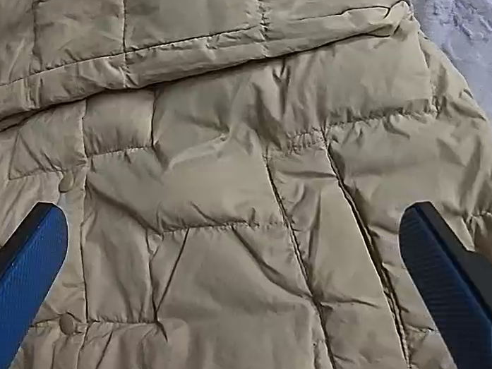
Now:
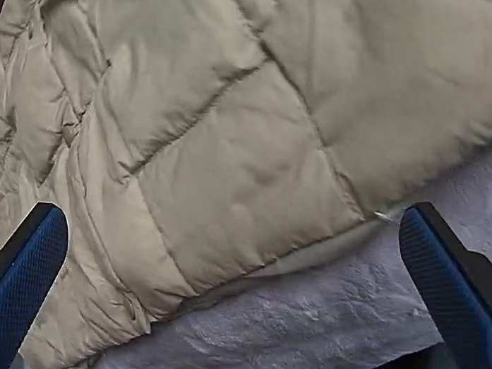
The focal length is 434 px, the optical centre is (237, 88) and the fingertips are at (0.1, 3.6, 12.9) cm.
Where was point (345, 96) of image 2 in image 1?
out of view
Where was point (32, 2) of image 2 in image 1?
[82, 160]
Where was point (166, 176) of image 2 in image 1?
out of view
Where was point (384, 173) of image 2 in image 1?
out of view
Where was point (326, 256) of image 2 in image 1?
out of view
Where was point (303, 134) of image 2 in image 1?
out of view
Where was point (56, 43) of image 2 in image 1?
[95, 237]
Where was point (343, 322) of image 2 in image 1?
out of view
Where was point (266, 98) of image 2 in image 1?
out of view
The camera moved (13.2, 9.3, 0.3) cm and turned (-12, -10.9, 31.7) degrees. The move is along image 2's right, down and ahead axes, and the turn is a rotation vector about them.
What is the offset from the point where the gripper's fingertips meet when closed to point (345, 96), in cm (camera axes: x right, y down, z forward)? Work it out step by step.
Same point in image 1: out of view, so can't triangulate
Depth by eye ~ 13.9 cm
Right of the camera = (x - centre x) * depth / focal length = (345 - 237) * 13.9 / 434 = 3.5 cm
Down from the camera = (y - centre y) * depth / focal length = (96 - 88) * 13.9 / 434 = 0.3 cm
Offset = (right, down, depth) - fingertips = (3.5, 0.3, 13.9) - (0.1, 3.6, 12.9) = (3.4, -3.3, 1.0) cm
Between the fingers? no
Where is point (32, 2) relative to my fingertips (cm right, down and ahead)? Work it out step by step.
Same point in image 1: (82, 160)
Lens distortion: too large to triangulate
Depth by eye ~ 30.9 cm
Right of the camera ~ -16.0 cm
Down from the camera ~ -6.8 cm
Offset = (right, down, depth) - fingertips = (-16.0, -6.8, 30.9) - (0.1, 3.6, 12.9) = (-16.1, -10.4, 18.0) cm
Between the fingers? no
